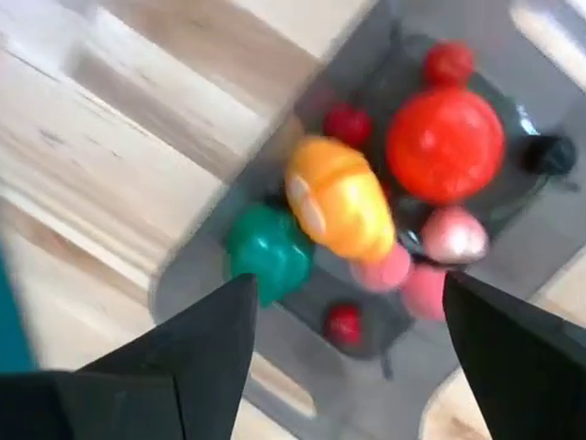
<question>Quick one: is the red ball located at (x=445, y=139) under 110 millimeters wide?</question>
<answer>yes</answer>
<question>camera to the red ball located at (x=445, y=139) distance pls</question>
<answer>The camera is 181 millimeters from the red ball located at (x=445, y=139).</answer>
<question>The dark berry located at (x=552, y=153) — depth?</question>
<answer>The dark berry located at (x=552, y=153) sits about 203 millimeters away.</answer>
